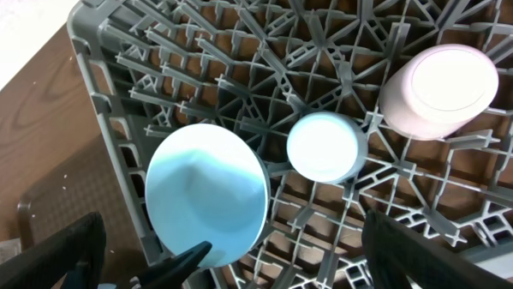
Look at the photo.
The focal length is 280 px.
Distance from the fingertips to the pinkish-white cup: 18.7 cm.
